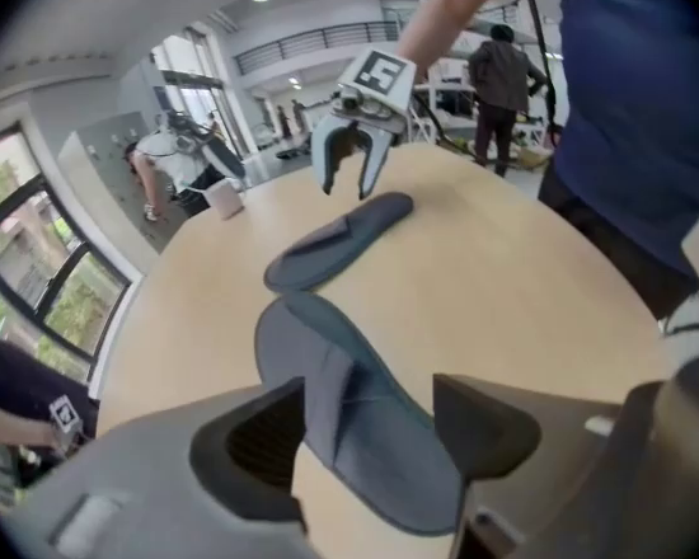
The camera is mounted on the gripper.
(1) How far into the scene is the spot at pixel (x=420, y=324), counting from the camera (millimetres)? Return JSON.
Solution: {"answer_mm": 176}
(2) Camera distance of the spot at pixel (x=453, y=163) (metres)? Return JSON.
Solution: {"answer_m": 0.412}
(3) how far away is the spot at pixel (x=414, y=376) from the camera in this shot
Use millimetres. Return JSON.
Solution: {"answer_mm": 147}
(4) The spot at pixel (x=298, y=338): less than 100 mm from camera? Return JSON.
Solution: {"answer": false}
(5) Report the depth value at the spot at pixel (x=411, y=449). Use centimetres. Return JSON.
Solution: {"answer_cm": 10.5}
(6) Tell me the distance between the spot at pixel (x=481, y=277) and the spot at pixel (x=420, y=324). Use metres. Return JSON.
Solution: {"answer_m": 0.095}
